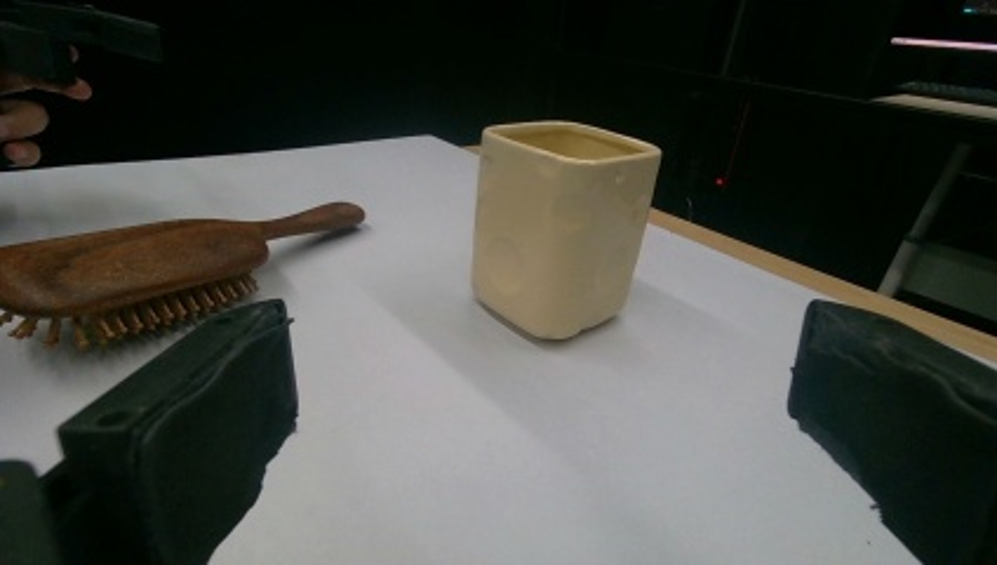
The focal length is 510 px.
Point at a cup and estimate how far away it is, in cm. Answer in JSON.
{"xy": [570, 173], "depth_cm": 24.5}
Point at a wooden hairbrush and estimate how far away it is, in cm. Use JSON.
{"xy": [132, 278], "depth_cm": 25.4}
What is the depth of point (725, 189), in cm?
185.1
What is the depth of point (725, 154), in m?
1.828
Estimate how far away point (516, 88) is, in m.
1.406
